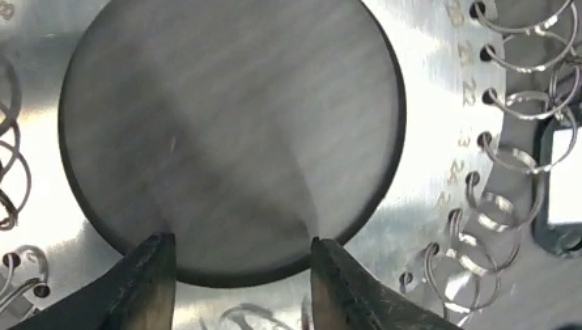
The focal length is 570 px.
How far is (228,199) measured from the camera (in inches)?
5.81

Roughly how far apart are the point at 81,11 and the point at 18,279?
7.0 centimetres

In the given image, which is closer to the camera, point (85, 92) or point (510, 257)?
point (85, 92)

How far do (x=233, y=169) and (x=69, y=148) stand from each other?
4.1 cm

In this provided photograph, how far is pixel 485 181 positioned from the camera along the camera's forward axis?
16.3cm

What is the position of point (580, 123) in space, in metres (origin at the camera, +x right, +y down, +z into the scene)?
(0.080, -0.011, 0.162)

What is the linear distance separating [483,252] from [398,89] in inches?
2.31

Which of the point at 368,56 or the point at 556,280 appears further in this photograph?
the point at 556,280

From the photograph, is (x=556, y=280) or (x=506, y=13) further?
(x=556, y=280)

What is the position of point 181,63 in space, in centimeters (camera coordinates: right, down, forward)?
(-2.6, -2.4, 13.3)

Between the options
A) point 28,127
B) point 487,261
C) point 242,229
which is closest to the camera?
point 28,127

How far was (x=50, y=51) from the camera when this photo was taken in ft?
0.412

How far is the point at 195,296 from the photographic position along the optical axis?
0.154 m

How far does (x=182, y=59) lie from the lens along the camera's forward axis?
133 mm

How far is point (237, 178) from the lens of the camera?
0.479 ft

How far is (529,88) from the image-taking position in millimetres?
157

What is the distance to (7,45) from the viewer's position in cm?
12.3

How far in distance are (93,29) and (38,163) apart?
1.37 inches

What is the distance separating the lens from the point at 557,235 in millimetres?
173

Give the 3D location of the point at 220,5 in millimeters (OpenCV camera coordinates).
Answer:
(-17, -37, 131)

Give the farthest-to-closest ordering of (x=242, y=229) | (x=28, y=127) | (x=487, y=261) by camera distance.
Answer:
(x=487, y=261) > (x=242, y=229) > (x=28, y=127)

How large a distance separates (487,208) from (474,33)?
0.051 m

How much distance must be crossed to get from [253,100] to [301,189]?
0.028 metres
